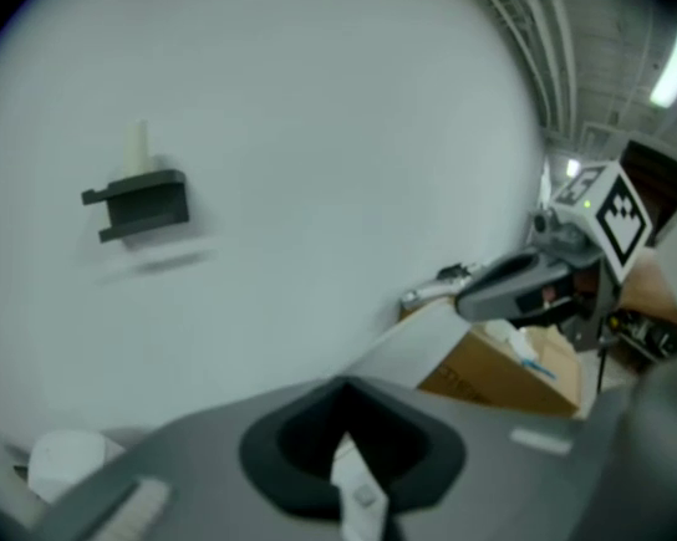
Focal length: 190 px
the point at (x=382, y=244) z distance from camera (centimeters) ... 63.7
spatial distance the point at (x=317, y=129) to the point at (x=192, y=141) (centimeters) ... 26.8
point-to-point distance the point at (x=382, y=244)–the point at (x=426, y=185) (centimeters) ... 29.4
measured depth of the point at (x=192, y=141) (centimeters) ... 27.0
